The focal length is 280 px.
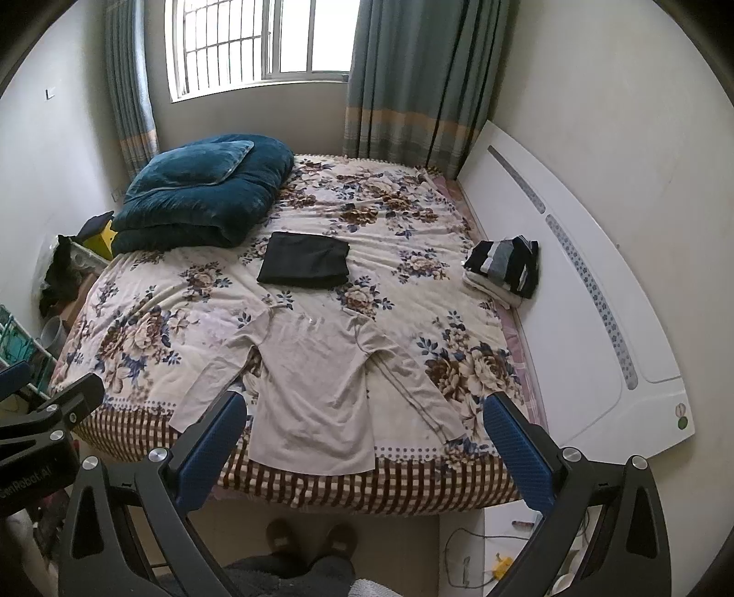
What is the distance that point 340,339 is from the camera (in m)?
0.846

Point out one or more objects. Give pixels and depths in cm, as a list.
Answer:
- shirt (317, 391): 72.5 cm

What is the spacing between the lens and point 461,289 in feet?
3.316

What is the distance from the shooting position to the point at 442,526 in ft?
2.848

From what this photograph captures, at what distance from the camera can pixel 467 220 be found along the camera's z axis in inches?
52.27

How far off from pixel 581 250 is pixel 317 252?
944 millimetres

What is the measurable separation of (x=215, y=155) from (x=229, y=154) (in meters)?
0.068

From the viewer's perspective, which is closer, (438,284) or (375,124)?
(438,284)

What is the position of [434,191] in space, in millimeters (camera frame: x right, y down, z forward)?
(376, -667, 1427)

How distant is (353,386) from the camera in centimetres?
74.8

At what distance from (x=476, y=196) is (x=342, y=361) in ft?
4.026

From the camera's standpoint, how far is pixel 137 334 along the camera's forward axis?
739mm

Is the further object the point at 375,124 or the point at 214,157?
the point at 375,124

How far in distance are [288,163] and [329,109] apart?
0.610 meters

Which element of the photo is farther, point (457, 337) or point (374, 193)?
point (374, 193)

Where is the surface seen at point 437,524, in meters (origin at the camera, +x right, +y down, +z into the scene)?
(0.299, 0.882, 0.905)

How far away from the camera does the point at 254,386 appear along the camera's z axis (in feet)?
2.343

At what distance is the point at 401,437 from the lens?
68.4 cm
